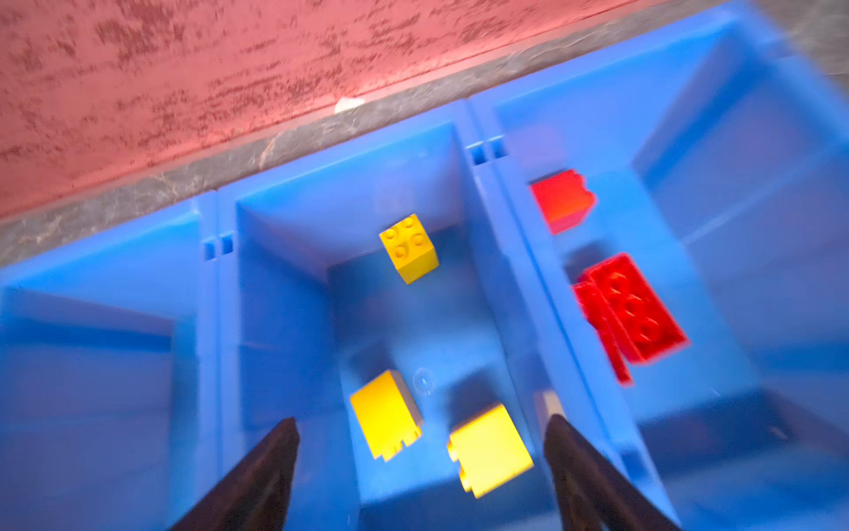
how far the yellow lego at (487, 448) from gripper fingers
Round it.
approximately 11 cm
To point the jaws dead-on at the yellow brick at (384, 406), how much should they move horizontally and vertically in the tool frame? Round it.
2 cm to the left, 8 cm down
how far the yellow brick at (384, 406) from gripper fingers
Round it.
approximately 11 cm
